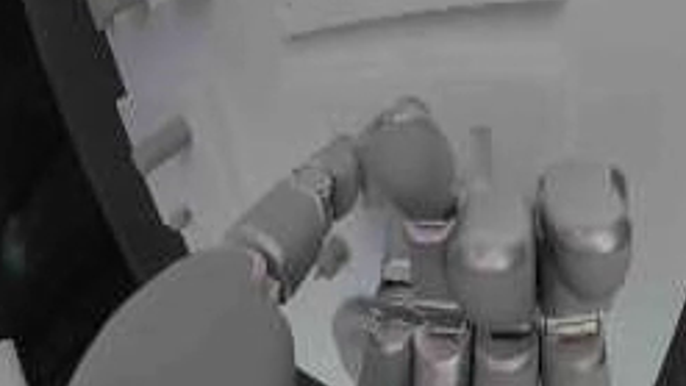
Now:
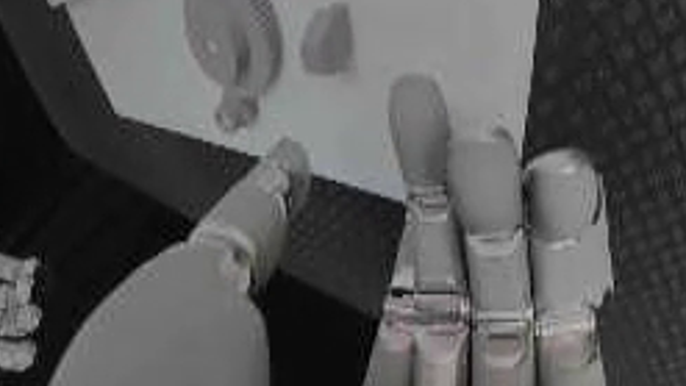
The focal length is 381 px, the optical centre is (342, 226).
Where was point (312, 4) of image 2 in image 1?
hidden
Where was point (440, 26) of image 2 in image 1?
out of view
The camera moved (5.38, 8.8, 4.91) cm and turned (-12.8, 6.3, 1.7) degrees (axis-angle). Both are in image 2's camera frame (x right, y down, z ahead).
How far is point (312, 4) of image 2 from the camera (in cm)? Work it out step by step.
Same point in image 1: hidden, so can't triangulate
Estimated depth ~ 15.1 cm
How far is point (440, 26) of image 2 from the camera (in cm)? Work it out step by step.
Same point in image 1: out of view, so can't triangulate
Estimated depth ~ 12.8 cm
